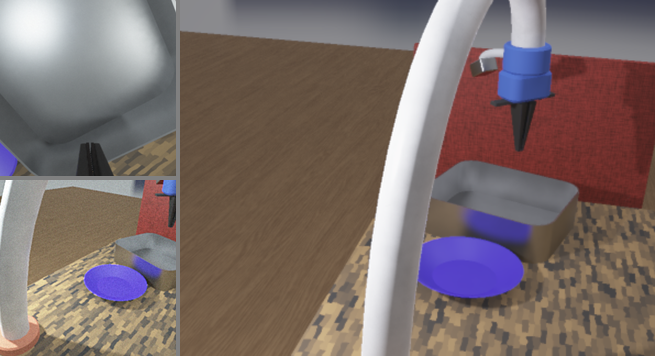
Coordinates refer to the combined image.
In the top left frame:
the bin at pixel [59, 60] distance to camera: 259 millimeters.
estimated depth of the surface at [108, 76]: 274 millimeters.
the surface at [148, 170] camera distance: 355 millimeters.
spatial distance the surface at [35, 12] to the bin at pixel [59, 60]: 57 millimeters.
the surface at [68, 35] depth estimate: 248 millimeters.
